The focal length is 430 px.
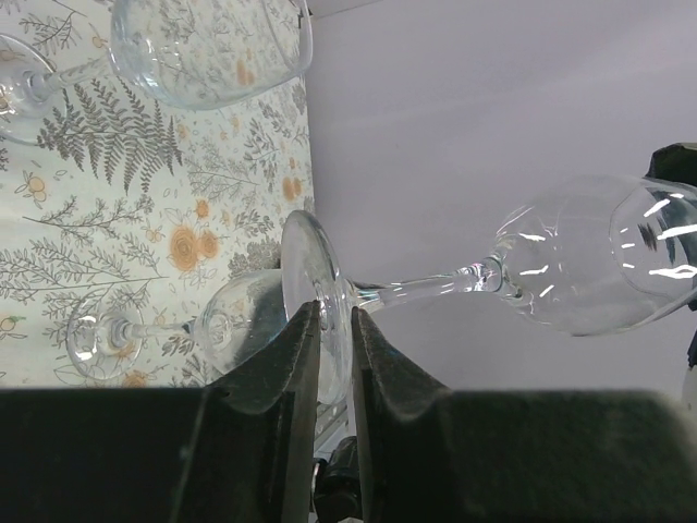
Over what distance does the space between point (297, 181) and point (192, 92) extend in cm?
49.1

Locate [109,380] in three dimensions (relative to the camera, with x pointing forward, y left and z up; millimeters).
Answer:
(324, 176, -88)

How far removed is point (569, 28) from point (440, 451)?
0.87 meters

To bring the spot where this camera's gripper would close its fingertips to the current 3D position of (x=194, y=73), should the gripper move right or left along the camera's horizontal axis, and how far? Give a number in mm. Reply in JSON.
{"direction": "left", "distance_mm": 75}

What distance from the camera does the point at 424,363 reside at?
767 mm

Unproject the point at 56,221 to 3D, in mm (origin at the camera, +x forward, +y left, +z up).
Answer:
(294, 198, 30)

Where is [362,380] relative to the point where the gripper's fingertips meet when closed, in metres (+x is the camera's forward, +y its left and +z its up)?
(-0.064, -0.006, -0.005)

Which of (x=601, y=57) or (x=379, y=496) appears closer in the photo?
(x=379, y=496)

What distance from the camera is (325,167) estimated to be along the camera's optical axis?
0.83 metres

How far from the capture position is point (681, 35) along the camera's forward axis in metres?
0.65

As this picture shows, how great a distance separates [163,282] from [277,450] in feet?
1.23

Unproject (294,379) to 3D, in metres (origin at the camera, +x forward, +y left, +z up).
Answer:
(0.083, 0.009, -0.022)

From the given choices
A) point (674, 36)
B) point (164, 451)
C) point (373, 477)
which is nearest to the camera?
point (164, 451)

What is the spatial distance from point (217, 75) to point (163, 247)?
0.21 m

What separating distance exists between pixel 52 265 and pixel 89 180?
74mm

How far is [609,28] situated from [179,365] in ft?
2.64

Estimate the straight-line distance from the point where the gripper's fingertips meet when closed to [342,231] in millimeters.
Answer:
673

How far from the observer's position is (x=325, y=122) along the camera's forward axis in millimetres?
837

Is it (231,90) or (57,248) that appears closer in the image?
(231,90)

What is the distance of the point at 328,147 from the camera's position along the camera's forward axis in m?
0.83

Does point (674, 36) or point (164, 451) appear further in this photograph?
point (674, 36)

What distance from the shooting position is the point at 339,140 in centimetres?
82.6

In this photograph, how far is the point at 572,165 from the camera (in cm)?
68.8

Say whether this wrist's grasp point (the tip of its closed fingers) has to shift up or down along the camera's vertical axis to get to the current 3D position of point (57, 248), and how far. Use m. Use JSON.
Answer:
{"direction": "up", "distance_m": 0.029}

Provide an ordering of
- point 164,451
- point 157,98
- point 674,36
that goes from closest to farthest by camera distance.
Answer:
point 164,451
point 157,98
point 674,36

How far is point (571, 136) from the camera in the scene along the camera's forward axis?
691 millimetres

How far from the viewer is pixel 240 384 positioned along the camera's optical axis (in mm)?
81
